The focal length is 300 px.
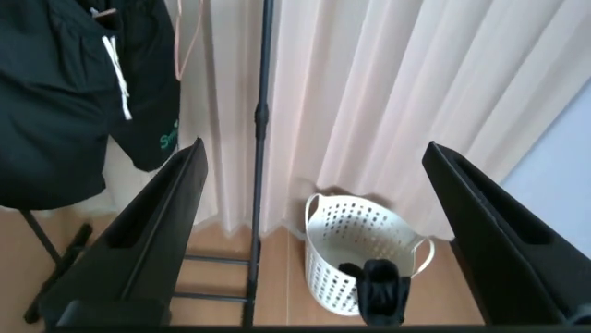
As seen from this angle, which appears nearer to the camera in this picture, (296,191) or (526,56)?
(526,56)

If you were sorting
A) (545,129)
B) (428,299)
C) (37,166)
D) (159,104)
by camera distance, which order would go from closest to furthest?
(37,166)
(159,104)
(545,129)
(428,299)

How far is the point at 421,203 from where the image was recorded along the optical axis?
130.7 cm

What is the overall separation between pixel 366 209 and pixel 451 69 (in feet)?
2.056

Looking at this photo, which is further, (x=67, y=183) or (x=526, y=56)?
(x=526, y=56)

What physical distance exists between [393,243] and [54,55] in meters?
1.216

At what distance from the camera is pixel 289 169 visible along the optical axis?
3.967 ft

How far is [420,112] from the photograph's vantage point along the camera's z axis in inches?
37.74

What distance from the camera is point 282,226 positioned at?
147.1 centimetres

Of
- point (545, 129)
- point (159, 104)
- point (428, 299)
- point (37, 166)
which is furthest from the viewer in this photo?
point (428, 299)

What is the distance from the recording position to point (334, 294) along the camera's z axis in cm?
106.8

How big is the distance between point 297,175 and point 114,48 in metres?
0.796

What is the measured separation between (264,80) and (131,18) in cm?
31.8

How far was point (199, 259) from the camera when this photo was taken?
4.162 feet

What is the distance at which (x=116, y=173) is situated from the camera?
45.82 inches

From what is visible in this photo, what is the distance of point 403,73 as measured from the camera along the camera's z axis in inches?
33.92

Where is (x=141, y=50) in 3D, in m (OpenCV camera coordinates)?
(-0.345, -0.266, 0.668)

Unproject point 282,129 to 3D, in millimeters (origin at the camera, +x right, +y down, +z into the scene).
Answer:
(-37, -131, 1025)

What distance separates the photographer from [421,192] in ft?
4.115

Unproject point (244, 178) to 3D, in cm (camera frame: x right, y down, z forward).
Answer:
(-20.4, 5.0, 124.4)

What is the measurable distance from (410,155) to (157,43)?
2.941 ft

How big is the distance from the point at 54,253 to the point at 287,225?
943 mm
